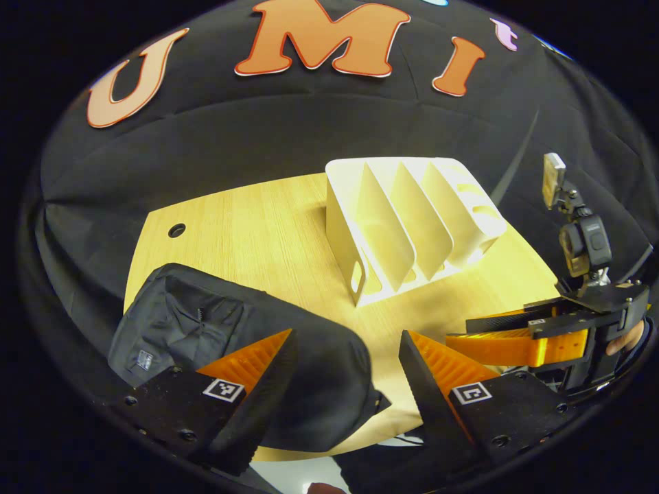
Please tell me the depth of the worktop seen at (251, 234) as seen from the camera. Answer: 523 mm
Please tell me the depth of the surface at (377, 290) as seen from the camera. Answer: 413 mm
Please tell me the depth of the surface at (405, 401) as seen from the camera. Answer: 275 mm
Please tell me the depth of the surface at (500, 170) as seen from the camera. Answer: 870 mm
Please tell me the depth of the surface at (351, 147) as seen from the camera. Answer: 614 mm
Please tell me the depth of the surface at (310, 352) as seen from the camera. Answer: 312 mm
